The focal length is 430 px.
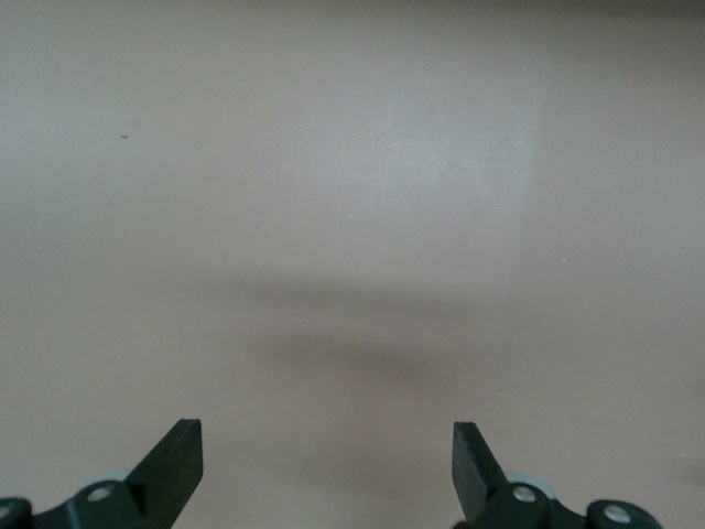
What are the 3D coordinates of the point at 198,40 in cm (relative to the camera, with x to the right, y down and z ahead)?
(-19.5, -28.4, 52.4)

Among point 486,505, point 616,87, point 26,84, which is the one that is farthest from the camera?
point 26,84

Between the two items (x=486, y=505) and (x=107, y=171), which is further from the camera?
(x=107, y=171)

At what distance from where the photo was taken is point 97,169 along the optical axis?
554 millimetres

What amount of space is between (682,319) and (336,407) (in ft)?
1.487

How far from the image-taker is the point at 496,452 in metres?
0.566

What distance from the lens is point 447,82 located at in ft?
1.678

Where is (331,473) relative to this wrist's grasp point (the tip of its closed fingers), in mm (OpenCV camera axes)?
(-24, 219, 422)

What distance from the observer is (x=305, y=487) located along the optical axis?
23.28 inches

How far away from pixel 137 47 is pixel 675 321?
75.7cm

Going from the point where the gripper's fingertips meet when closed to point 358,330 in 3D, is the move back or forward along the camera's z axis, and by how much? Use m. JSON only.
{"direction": "forward", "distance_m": 0.393}

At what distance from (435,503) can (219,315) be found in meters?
0.389

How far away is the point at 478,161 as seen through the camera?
521mm

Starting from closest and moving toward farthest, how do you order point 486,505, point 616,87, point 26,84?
1. point 486,505
2. point 616,87
3. point 26,84

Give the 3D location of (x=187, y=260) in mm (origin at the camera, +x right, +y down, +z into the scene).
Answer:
(-222, -11, 562)

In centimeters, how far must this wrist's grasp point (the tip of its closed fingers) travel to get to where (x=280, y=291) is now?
40.5

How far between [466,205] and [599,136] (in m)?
0.176

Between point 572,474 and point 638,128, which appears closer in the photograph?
point 638,128

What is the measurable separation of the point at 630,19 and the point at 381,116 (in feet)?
1.000

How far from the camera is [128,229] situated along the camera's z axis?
562 mm

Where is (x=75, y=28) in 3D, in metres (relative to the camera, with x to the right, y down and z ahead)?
(-0.353, -0.303, 0.533)

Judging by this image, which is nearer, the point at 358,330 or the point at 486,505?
the point at 486,505

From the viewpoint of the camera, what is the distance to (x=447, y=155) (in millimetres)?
522

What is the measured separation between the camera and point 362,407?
571 millimetres

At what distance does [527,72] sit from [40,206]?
647 millimetres

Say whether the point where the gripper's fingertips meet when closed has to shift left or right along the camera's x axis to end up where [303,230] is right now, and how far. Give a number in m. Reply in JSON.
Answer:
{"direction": "left", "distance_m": 0.057}

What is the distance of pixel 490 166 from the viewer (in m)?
0.521
